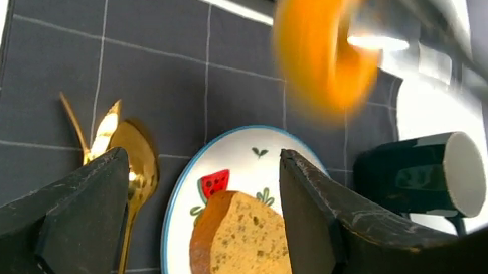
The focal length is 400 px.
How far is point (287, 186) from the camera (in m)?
0.129
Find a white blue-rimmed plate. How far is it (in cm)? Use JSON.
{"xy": [248, 150], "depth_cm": 36.4}
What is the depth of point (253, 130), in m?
0.362
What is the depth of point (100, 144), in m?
0.289
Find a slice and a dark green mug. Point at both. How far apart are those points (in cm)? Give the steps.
Slice: pixel (240, 268), depth: about 31.0 cm
Dark green mug: pixel (431, 174), depth: about 37.8 cm
Gap in the image plane: about 19.8 cm
Depth gap = 37.8 - 31.0 = 6.8 cm
Distance = sqrt(gap in the image plane^2 + depth gap^2) = sqrt(19.8^2 + 6.8^2) = 20.9 cm
